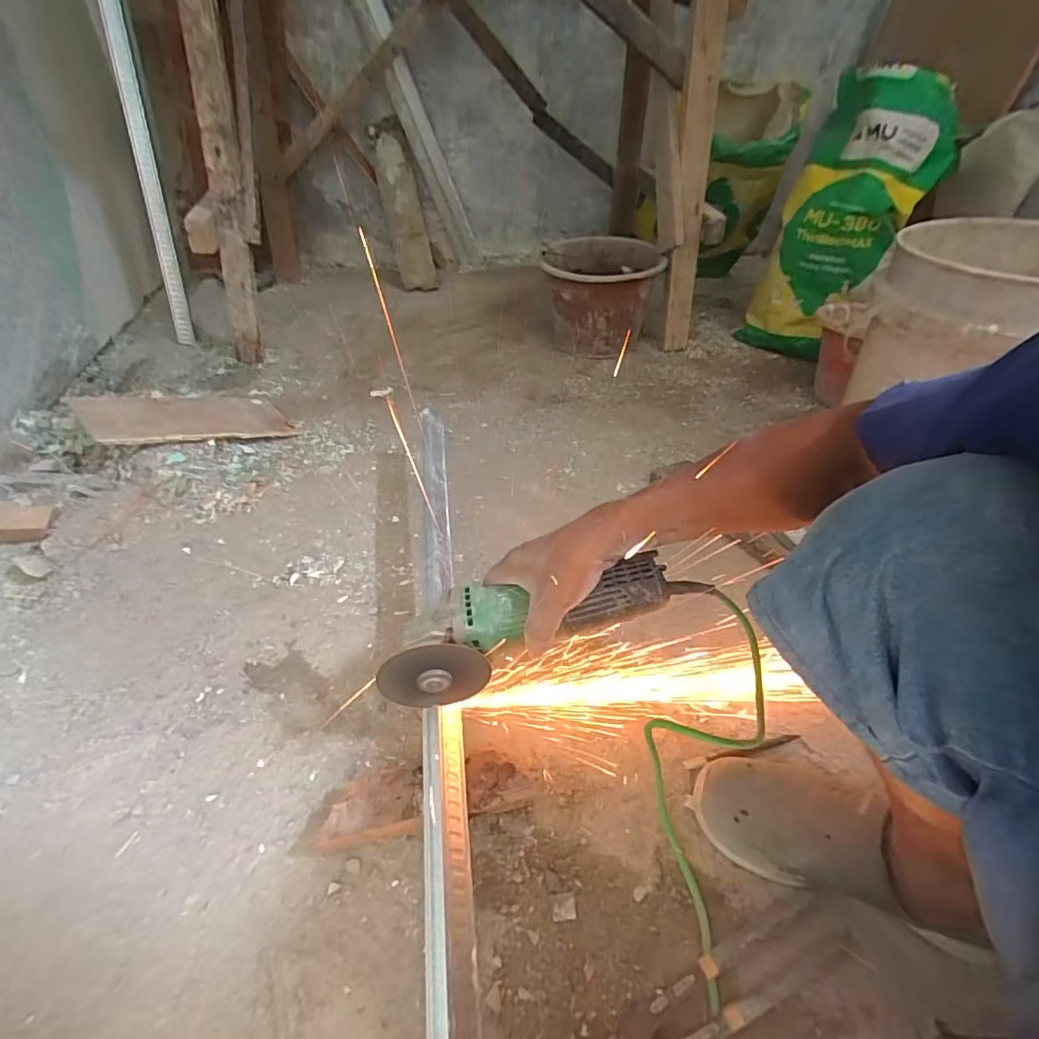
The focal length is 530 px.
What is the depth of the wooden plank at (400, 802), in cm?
49.8
